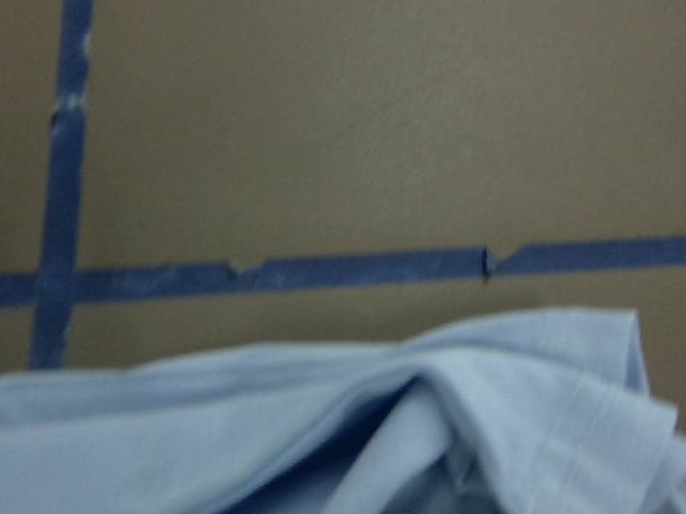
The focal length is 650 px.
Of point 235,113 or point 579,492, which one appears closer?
point 579,492

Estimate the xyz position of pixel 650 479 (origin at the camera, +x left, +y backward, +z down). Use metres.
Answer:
(-0.072, -0.155, 0.053)

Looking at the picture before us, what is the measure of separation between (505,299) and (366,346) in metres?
0.04

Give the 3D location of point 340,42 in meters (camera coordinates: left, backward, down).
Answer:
(0.001, -0.226, -0.075)

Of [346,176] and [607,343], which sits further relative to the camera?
[346,176]

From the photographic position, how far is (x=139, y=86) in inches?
8.26

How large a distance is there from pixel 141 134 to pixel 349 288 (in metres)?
0.08

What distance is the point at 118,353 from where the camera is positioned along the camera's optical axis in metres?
0.18

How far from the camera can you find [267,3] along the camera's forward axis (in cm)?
22.9

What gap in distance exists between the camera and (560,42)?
0.24 meters

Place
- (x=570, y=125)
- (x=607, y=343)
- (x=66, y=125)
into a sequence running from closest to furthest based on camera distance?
(x=607, y=343) → (x=66, y=125) → (x=570, y=125)

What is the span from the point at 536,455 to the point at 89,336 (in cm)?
11.9

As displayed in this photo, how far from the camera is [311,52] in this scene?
22.3cm

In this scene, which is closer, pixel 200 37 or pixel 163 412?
pixel 163 412

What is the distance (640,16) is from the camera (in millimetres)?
246

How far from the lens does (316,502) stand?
0.16 meters

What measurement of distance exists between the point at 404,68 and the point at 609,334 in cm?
11.1

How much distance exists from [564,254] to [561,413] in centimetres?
6.0

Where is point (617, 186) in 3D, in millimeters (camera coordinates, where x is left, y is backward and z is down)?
(-91, -214, -24)

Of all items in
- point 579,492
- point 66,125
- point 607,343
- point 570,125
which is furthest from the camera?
point 570,125

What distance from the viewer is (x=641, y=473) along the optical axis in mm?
155

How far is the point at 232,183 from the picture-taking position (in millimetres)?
200

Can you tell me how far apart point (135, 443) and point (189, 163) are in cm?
8.4
